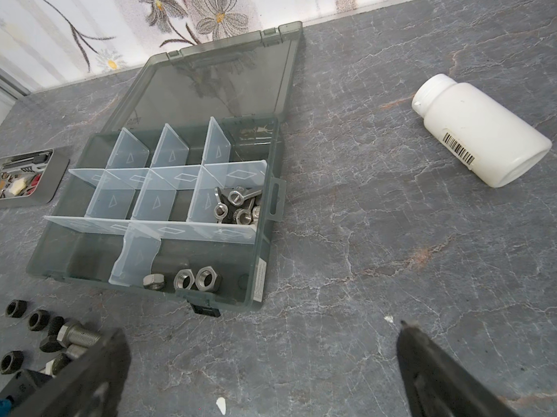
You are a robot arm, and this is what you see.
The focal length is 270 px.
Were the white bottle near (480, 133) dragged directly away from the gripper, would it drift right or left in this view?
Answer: right
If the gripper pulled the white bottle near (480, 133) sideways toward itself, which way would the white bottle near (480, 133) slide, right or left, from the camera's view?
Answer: left
